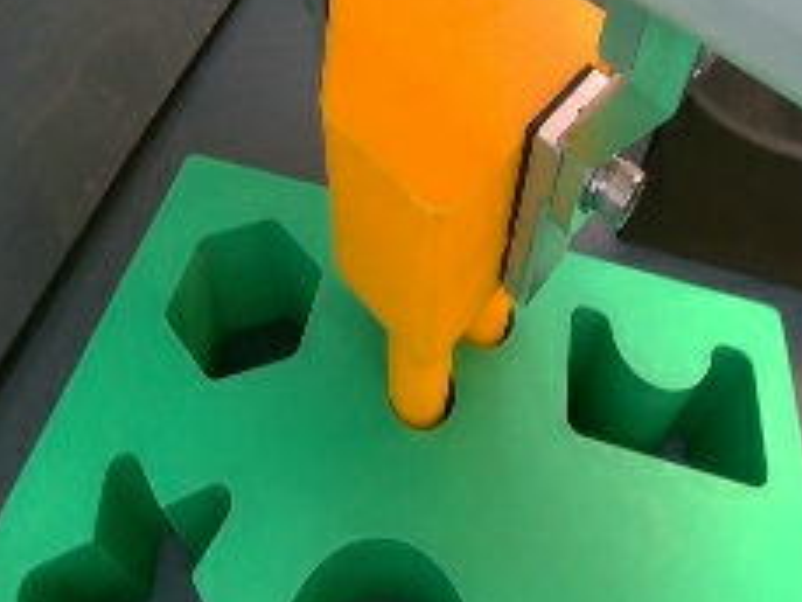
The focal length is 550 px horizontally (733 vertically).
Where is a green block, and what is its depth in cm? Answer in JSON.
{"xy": [551, 533], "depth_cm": 15.6}
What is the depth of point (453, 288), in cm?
11.9
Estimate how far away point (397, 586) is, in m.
0.179
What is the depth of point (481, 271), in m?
0.126
